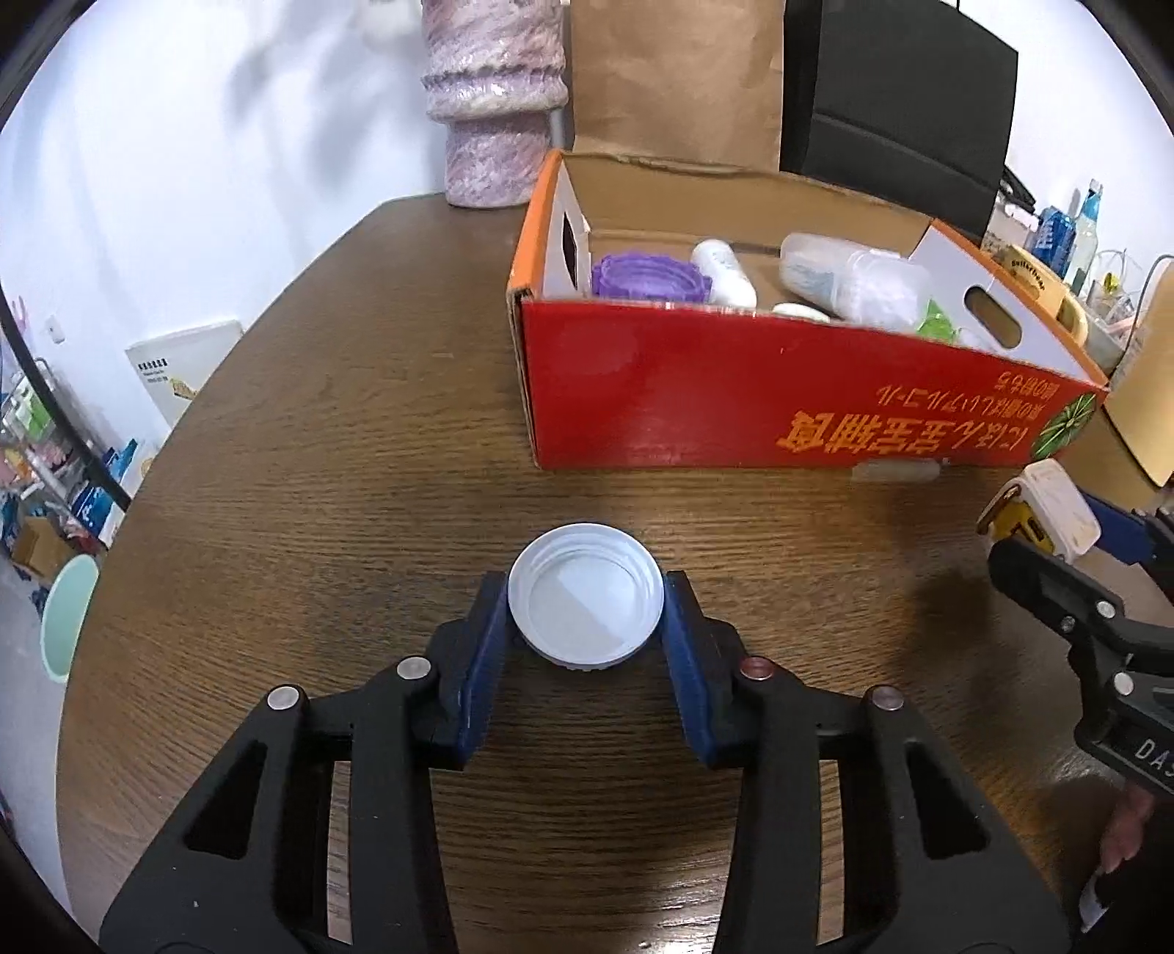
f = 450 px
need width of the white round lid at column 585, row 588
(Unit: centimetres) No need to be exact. 4 centimetres
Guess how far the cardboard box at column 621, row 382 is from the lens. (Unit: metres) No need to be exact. 0.13 metres
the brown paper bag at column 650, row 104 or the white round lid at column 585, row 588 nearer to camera The white round lid
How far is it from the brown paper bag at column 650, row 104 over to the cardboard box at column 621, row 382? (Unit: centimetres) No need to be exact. 37 centimetres
